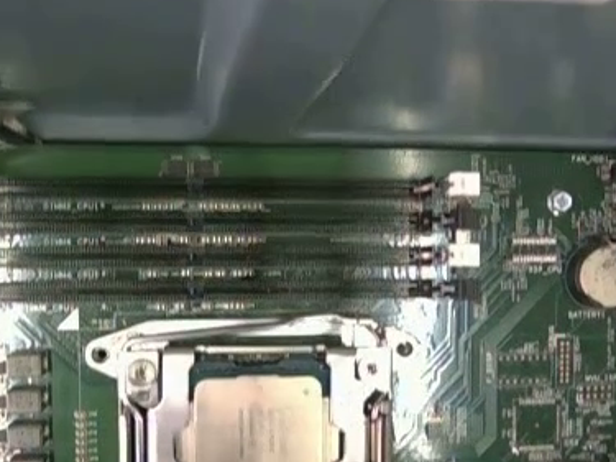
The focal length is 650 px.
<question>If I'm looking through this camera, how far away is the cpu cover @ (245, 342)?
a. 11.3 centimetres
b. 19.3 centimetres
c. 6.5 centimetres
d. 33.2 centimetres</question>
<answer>b</answer>
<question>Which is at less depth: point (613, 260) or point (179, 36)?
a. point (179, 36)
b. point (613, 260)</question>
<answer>a</answer>
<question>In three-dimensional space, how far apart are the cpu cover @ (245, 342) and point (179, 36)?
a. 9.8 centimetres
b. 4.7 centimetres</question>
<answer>a</answer>
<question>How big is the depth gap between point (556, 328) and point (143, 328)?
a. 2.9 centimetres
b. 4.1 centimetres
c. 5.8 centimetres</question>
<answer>a</answer>
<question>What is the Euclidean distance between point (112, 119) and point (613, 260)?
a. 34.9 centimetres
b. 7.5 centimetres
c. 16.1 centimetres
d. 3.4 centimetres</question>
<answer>c</answer>
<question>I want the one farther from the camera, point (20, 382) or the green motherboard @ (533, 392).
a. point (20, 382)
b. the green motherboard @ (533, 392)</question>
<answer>b</answer>
